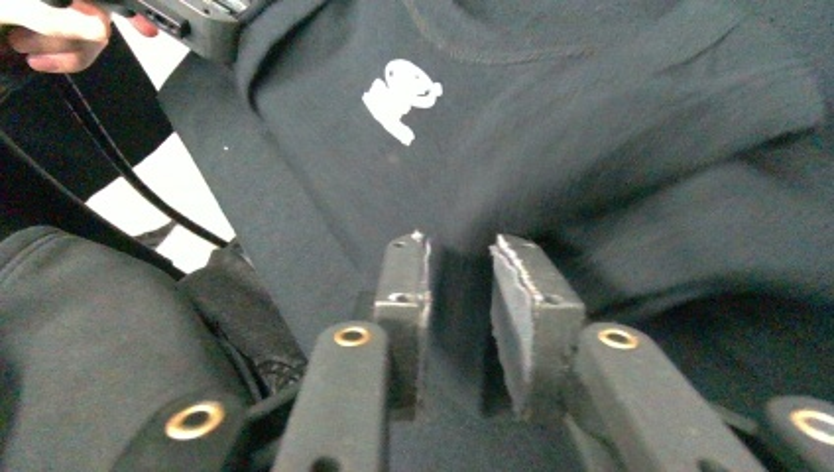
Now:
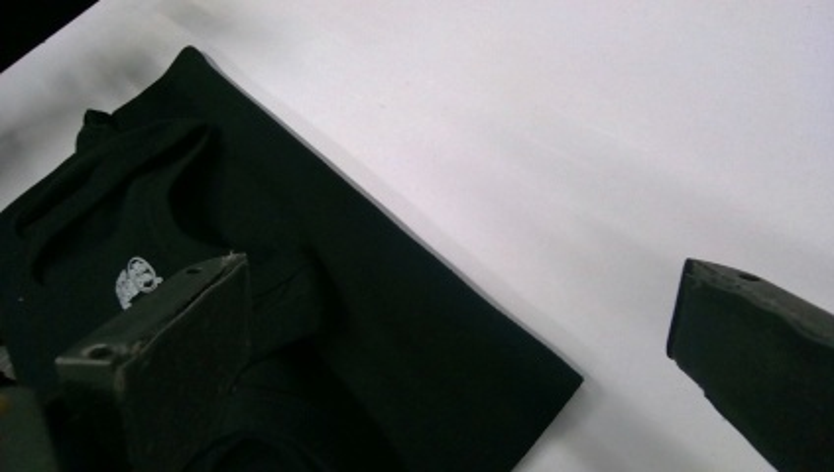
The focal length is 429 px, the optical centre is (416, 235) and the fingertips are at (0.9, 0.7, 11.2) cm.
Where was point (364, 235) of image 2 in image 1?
out of view
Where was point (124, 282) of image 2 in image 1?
[383, 93]
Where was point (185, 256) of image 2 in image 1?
[483, 47]
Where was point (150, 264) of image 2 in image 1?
[420, 68]
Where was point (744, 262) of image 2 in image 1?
out of view
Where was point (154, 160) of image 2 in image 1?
out of view
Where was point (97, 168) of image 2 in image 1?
out of view
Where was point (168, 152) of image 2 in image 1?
out of view
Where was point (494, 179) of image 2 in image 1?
out of view
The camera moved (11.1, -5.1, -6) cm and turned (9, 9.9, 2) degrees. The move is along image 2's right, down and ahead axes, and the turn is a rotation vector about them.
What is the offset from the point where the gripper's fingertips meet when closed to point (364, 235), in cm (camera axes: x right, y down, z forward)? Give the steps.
In image 1: out of view, so can't triangulate
Depth ≈ 21.2 cm
Right of the camera = (x - centre x) * depth / focal length = (364 - 416) * 21.2 / 429 = -2.6 cm
Down from the camera = (y - centre y) * depth / focal length = (235 - 235) * 21.2 / 429 = 0.0 cm
Offset = (right, down, depth) - fingertips = (-2.6, 0.0, 21.2) - (0.9, 0.7, 11.2) = (-3.5, -0.7, 10.0) cm
Between the fingers? no
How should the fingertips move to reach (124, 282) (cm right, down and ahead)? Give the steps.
In image 1: (383, 93)
Lens distortion: small
Without the rotation = (383, 93) rotated by (-9, -9.9, -2) degrees = (306, 164)
Parallax in x = 306 - 124 = 182 px
Pixels from centre = 306 - 416 = -110 px
Depth = (focal length * move right - pixels from centre * move ahead) / parallax = (429 * 11.1 - (-110) * (-6)) / 182 = (4761.9 - 660) / 182 = 4101.9 / 182 = 22.5 cm
Right of the camera = (x - centre x) * depth / focal length = (124 - 416) * 22.5 / 429 = -15.3 cm
Down from the camera = (y - centre y) * depth / focal length = (282 - 235) * 22.5 / 429 = 2.5 cm
Offset = (right, down, depth) - fingertips = (-15.3, 2.5, 22.5) - (0.9, 0.7, 11.2) = (-16.2, 1.8, 11.3) cm
Between the fingers? no
